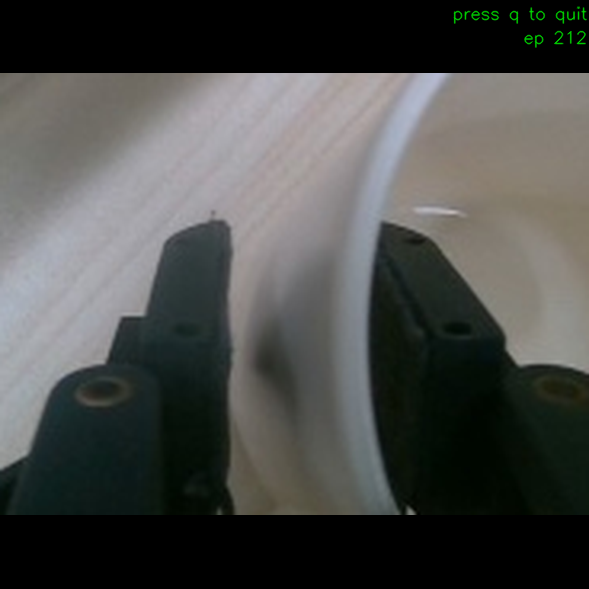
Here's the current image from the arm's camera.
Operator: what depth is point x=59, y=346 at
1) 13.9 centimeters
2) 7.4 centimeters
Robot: 1) 13.9 centimeters
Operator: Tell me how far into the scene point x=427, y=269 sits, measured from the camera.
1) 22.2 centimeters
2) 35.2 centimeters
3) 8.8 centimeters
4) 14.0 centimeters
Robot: 3) 8.8 centimeters
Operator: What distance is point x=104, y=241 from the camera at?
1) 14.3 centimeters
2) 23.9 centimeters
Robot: 1) 14.3 centimeters
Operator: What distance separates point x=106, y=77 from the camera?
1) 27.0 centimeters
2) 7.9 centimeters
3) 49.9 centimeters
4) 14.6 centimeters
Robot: 4) 14.6 centimeters
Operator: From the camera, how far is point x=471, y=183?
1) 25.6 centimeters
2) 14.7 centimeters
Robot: 2) 14.7 centimeters
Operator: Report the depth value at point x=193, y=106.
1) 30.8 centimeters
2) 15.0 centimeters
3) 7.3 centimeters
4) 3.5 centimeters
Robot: 2) 15.0 centimeters
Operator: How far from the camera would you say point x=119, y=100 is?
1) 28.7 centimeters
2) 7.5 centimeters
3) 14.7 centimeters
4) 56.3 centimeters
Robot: 3) 14.7 centimeters
